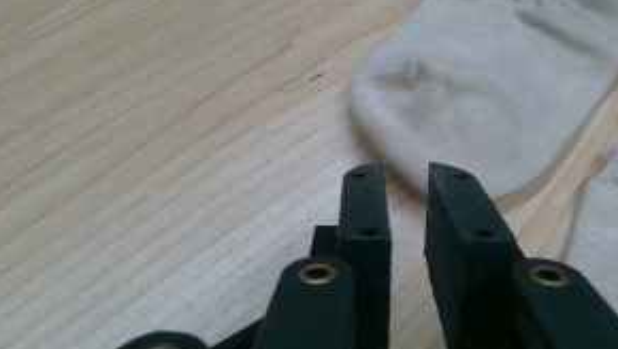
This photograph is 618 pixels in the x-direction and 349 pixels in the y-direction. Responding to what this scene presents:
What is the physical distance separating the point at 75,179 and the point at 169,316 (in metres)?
0.060

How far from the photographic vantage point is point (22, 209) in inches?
6.16

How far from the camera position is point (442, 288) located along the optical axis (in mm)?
87

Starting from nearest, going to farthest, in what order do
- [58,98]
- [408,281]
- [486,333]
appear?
[486,333], [408,281], [58,98]

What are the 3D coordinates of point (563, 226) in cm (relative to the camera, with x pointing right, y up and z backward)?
(8.1, -1.7, -13.8)

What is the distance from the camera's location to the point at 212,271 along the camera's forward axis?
0.140 m

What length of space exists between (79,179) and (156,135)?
0.092ft

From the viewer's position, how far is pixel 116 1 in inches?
8.24

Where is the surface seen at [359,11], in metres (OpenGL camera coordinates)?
(0.022, 0.070, -0.197)

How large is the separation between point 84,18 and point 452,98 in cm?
15.6

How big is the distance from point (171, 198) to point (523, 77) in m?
0.136

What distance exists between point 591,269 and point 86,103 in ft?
0.592

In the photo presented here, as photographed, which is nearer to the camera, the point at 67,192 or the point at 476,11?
the point at 67,192

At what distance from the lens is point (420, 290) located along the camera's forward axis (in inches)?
5.20

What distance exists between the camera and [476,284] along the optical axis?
7.2cm

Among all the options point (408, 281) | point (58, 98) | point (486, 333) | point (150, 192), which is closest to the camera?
point (486, 333)

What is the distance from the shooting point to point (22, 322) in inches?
5.39

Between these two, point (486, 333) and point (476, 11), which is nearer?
point (486, 333)

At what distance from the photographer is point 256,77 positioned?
0.181 meters

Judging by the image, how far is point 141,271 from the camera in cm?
14.2

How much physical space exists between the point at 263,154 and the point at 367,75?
0.160 feet

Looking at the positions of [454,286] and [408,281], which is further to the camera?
[408,281]

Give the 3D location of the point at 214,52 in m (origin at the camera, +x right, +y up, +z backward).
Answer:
(-0.037, 0.049, -0.189)
